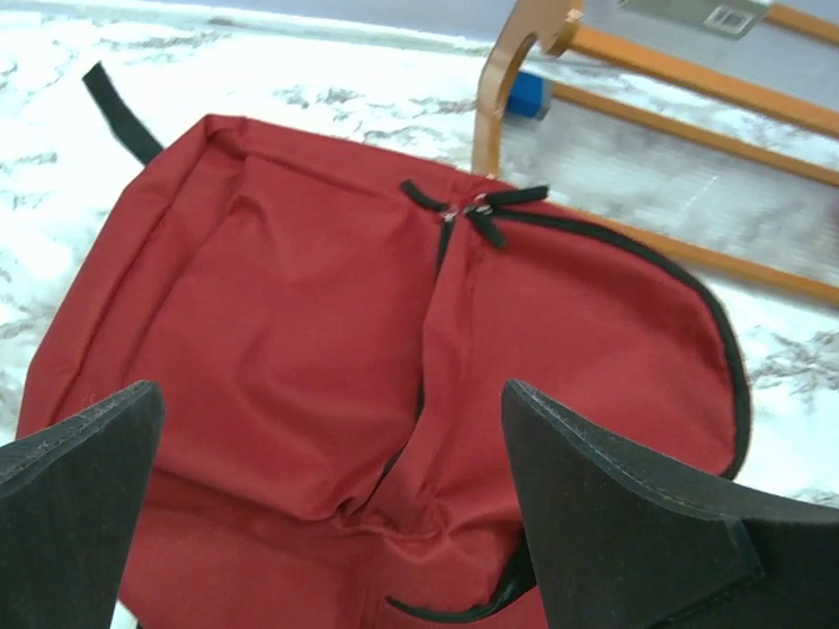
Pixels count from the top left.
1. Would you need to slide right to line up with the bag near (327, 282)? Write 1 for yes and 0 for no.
0
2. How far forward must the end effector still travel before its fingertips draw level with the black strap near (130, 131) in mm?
348 millimeters
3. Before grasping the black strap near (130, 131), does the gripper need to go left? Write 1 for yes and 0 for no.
1
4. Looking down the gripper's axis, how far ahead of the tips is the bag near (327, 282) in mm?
178 millimeters
